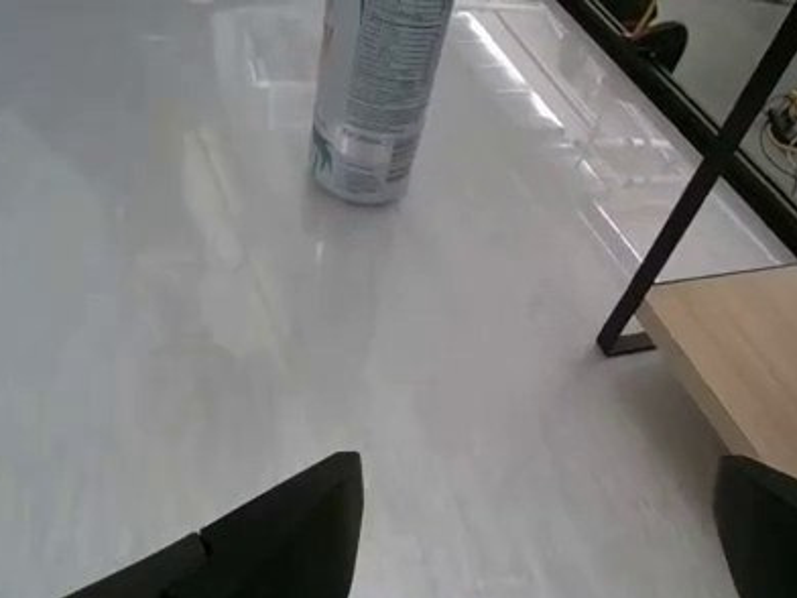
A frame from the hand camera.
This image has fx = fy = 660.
- how far from the lone can are the gripper tips right now
Roughly is fine.
- 27 centimetres, roughly.
